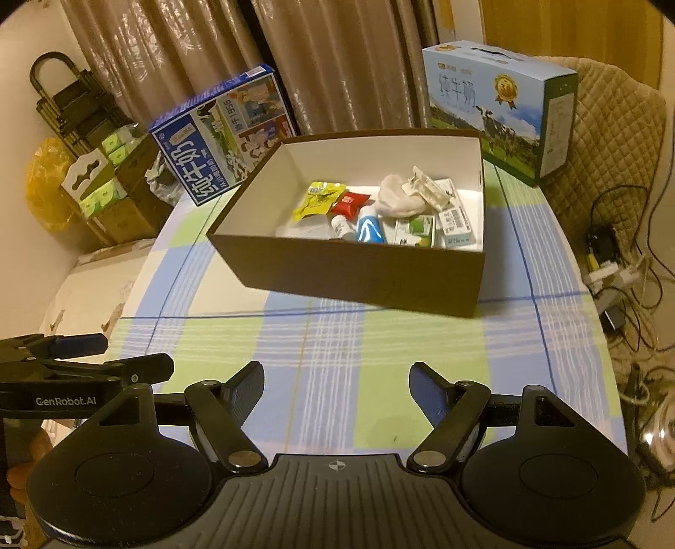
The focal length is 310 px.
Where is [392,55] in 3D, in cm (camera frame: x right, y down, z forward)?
(24.9, -105.7, 109.9)

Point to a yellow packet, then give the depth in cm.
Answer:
(317, 199), 53.0 cm

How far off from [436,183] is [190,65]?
5.106 feet

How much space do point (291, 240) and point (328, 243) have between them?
1.77 inches

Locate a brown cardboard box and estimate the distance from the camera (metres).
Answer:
(346, 275), 0.363 metres

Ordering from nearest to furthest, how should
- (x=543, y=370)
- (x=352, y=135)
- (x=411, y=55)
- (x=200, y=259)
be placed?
(x=543, y=370), (x=352, y=135), (x=200, y=259), (x=411, y=55)

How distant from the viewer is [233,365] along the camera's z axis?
0.407 meters

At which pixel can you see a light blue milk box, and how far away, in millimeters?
[498, 106], 404 millimeters

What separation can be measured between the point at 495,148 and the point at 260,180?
41.8 cm

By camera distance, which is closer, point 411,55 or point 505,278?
point 505,278

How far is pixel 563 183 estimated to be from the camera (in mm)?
573

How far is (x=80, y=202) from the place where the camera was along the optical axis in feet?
3.293

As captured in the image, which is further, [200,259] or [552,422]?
[200,259]

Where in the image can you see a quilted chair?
(612, 139)

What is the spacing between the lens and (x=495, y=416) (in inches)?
3.18

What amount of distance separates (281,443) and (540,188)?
1.841ft

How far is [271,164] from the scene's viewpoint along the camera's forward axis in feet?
1.645

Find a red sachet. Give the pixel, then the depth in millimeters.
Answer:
(350, 202), 498 millimeters

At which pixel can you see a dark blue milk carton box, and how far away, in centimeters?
(224, 131), 56.6 centimeters

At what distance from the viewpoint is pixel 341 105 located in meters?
1.388

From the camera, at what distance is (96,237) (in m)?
1.298

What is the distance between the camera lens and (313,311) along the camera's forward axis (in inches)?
16.71

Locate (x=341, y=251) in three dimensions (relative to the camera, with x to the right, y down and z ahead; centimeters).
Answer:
(0.5, -4.3, 32.7)
